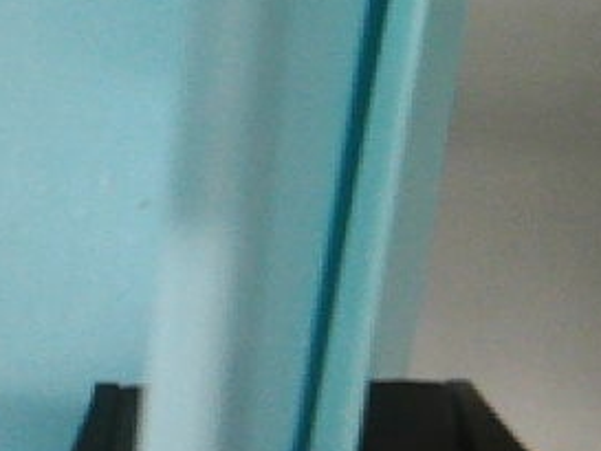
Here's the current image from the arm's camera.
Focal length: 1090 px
[request] Is the spot at column 285, row 108 or is the spot at column 69, row 91 the farther one from the camera?
[reply] spot at column 69, row 91
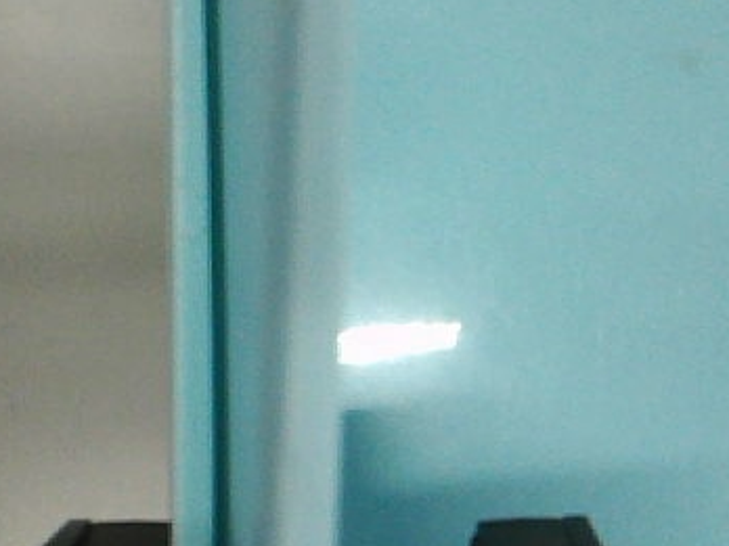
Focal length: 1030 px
[request] Is the spot at column 91, row 534 or is the spot at column 185, row 5 the farther one from the camera?
[reply] spot at column 185, row 5
